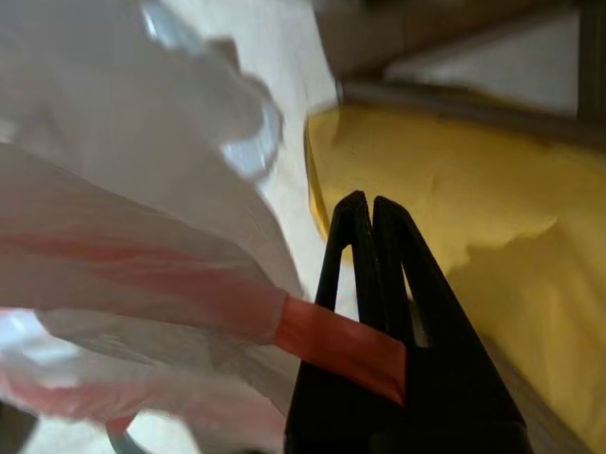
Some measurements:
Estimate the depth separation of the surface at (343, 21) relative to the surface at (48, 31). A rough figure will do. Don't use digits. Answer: Eight centimetres.
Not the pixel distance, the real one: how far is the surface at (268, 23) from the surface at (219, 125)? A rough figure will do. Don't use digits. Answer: Ten centimetres.
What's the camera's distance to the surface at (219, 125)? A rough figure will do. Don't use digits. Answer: Forty centimetres.
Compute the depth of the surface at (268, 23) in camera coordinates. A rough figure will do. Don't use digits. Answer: Thirty-eight centimetres.
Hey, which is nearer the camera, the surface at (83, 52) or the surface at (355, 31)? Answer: The surface at (83, 52).
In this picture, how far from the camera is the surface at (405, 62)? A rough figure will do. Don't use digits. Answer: Forty-four centimetres.
